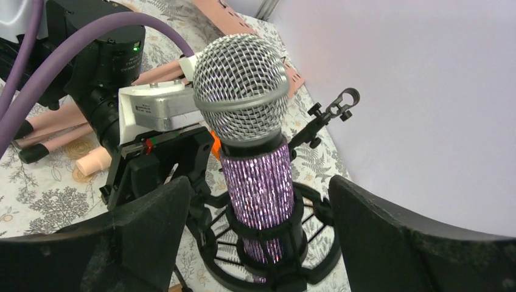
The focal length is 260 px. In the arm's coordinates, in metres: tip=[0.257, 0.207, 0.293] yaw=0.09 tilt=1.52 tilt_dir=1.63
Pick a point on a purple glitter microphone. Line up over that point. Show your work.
Purple glitter microphone: at (241, 79)
Spot straight below the gripper: (259, 181)
Gap right in the image ≈ -0.033 m
Gap up in the image ≈ 0.025 m
Image right, in the arm's axes = (cos(yaw), sin(yaw)) = (cos(0.09), sin(0.09)) = (0.996, 0.090)
Image up, in the arm's axes = (-sin(yaw), cos(yaw)) = (-0.090, 0.996)
Move = gap right × image right + gap up × image up = -0.033 × (0.996, 0.090) + 0.025 × (-0.090, 0.996) = (-0.035, 0.022) m
Target = tip + move = (0.257, 0.207) + (-0.035, 0.022) = (0.222, 0.229) m
Length of the move = √((-0.035)² + 0.022²) = 0.041 m
Lined up before the move (within 0.02 m)? 0.041 ≥ 0.02, so no
